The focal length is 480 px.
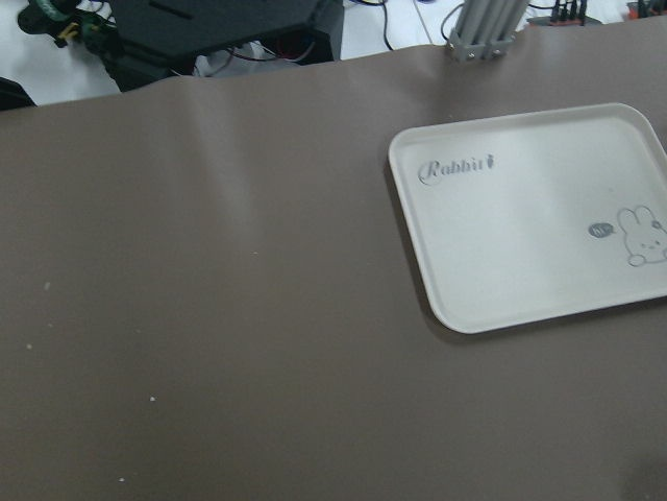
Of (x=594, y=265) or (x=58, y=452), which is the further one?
(x=594, y=265)

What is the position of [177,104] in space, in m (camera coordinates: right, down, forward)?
(-0.168, -0.159, 0.521)

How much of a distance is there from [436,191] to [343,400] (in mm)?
230

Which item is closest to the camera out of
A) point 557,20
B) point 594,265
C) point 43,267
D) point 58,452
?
point 58,452

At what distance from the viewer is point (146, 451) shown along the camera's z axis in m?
0.40

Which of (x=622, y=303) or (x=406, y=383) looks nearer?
(x=406, y=383)

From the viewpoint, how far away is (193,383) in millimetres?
418

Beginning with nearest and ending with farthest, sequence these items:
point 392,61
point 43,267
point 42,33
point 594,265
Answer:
point 43,267 → point 594,265 → point 392,61 → point 42,33

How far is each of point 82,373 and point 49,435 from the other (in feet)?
0.17

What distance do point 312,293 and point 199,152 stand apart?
0.19 m

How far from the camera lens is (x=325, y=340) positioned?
17.29 inches

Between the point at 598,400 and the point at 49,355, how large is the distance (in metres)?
0.49

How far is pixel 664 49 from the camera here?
23.81 inches

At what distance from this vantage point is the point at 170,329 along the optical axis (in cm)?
43.3

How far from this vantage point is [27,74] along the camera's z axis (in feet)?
2.09

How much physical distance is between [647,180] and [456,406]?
334 millimetres

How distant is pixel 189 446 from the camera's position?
399 millimetres

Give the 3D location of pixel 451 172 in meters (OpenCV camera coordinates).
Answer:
(0.125, -0.085, 0.513)

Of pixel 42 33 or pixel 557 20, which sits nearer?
pixel 42 33

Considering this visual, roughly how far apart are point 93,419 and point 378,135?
0.38 m

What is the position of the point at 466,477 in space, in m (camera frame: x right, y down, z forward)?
(0.111, 0.187, 0.405)

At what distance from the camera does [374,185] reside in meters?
0.50

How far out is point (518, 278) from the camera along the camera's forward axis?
47.5 centimetres
